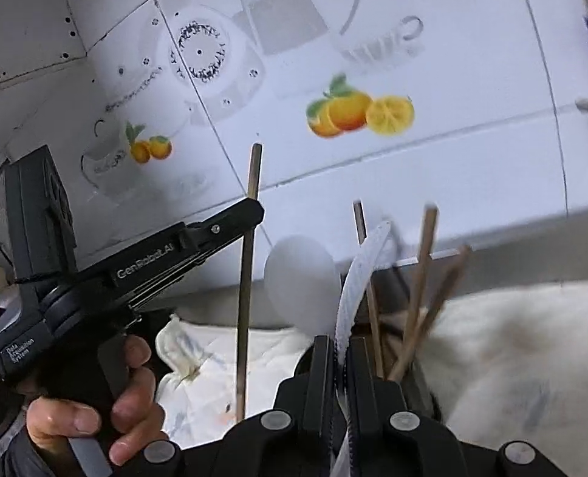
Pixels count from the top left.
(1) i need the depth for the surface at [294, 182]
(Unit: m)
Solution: 0.387 m.
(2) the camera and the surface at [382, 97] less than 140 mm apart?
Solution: No.
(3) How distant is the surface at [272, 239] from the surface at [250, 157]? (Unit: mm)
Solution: 101 mm.
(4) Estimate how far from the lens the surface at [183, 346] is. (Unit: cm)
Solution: 51.6 cm.
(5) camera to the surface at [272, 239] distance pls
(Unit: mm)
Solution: 434 mm.
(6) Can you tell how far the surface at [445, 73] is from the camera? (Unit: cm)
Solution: 28.4 cm.
